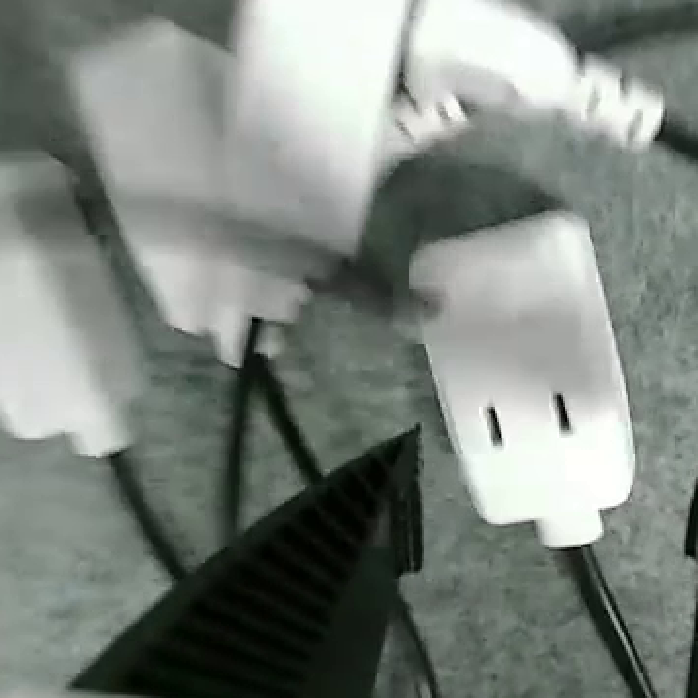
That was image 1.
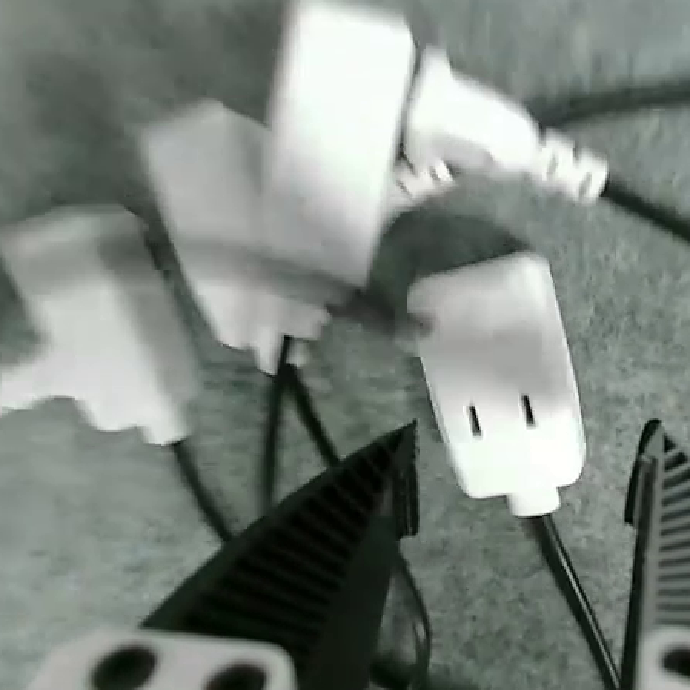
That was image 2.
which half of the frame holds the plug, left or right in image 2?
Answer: Right.
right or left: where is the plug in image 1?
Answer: Right.
